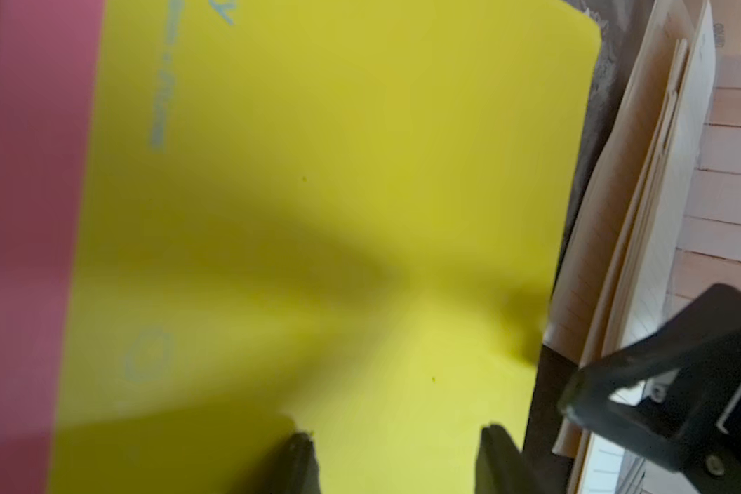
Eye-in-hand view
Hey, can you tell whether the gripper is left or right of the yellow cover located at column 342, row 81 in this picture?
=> Right
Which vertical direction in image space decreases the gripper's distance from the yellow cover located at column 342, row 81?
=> Up
